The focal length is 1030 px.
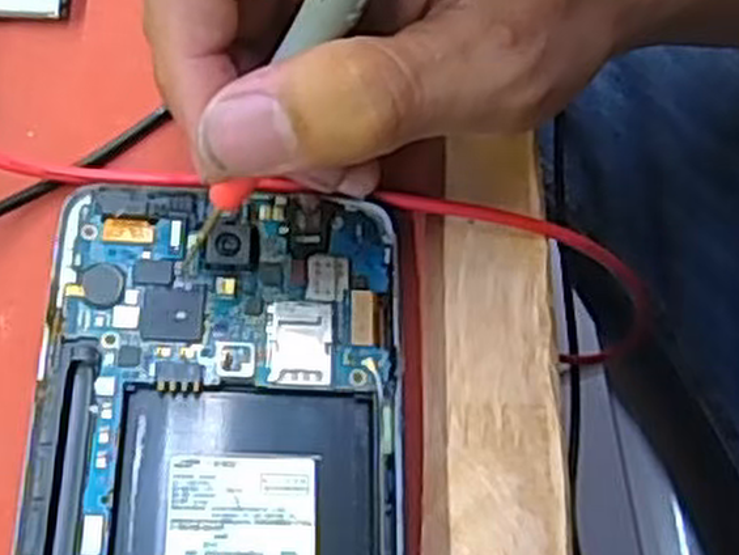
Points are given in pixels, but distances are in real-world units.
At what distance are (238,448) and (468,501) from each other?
2.06 inches

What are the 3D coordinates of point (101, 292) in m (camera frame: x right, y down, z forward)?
(-0.060, 0.003, 0.226)

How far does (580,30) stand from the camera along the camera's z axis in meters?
0.213

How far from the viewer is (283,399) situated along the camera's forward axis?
22.6 centimetres

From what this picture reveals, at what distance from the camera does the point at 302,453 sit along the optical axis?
22.3 centimetres

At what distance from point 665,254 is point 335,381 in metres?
0.291

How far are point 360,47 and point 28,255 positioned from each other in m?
0.098

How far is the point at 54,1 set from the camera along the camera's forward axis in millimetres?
251

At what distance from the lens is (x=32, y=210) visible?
23.4 cm

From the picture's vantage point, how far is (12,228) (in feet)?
0.762

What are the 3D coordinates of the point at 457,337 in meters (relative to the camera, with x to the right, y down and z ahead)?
(0.020, 0.013, 0.247)

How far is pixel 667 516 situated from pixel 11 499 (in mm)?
451

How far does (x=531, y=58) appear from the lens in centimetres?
19.7

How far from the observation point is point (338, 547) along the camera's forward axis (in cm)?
21.7

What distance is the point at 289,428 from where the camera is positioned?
22.4 centimetres

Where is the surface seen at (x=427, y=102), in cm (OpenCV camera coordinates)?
(1.0, -3.2, 18.5)

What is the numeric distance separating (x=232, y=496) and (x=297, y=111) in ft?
0.276

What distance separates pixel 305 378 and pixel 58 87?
0.319 ft
